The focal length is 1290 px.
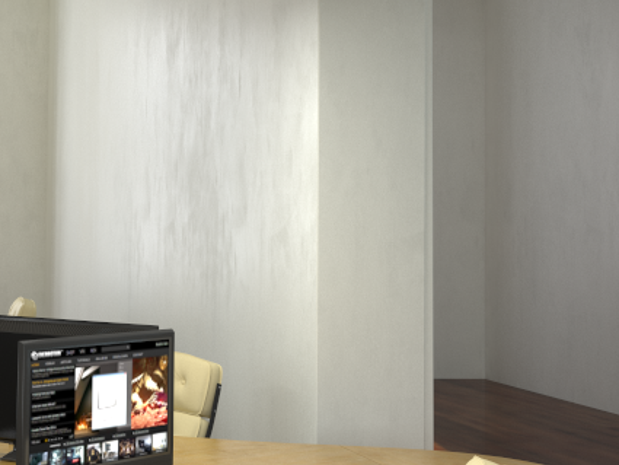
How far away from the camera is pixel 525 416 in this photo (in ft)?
39.8

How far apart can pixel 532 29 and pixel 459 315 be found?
304 cm

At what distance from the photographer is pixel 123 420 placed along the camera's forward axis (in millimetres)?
4641

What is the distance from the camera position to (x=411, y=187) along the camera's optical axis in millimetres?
6597

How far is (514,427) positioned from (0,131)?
212 inches

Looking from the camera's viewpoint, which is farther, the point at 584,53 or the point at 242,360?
the point at 584,53

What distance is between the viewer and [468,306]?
1454cm

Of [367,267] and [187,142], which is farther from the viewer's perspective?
[187,142]

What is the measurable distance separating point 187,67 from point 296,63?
1.86 meters

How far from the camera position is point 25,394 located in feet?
13.9

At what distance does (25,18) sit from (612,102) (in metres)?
5.45

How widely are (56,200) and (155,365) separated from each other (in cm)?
781

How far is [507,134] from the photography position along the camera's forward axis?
14160 mm

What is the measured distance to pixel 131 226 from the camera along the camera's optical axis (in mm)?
9648

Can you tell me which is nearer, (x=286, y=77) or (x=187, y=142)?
(x=286, y=77)

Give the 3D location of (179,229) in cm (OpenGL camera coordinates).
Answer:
(-82, 1, -851)

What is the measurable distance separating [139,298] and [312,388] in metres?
3.21

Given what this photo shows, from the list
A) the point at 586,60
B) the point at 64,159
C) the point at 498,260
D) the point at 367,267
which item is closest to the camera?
the point at 367,267

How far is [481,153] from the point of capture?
47.8 ft

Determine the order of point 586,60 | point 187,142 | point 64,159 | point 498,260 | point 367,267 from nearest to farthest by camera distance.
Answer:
point 367,267, point 187,142, point 64,159, point 586,60, point 498,260

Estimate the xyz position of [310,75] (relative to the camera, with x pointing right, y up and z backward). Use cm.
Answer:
(1, 77, -649)

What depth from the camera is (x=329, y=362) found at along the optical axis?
6458 millimetres

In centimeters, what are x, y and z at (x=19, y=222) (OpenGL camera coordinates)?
(-283, 8, -1273)
